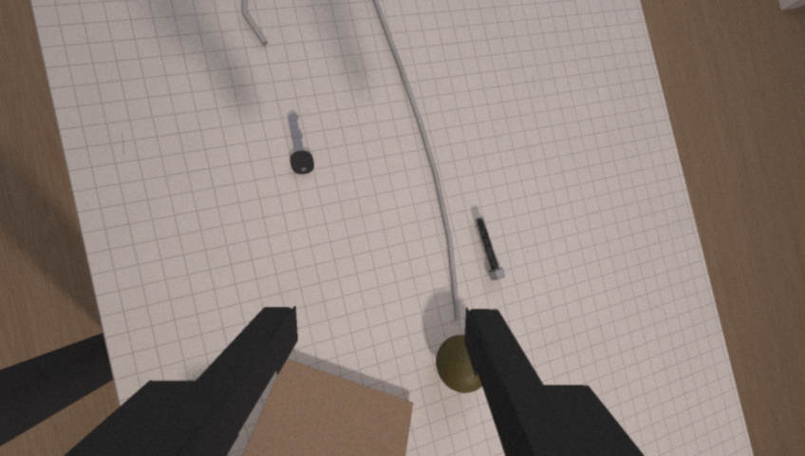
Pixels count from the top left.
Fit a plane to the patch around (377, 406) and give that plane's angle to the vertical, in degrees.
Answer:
53
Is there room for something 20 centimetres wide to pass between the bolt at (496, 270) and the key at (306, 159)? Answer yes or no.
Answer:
no
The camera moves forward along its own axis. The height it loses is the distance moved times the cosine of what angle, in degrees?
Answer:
12
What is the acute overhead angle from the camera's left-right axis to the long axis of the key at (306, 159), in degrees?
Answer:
78
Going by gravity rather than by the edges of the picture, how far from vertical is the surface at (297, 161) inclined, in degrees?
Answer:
89
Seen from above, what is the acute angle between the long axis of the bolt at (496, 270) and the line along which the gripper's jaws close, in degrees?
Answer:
71
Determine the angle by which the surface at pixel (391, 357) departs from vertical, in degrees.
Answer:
90
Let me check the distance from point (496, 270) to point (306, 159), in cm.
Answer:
18
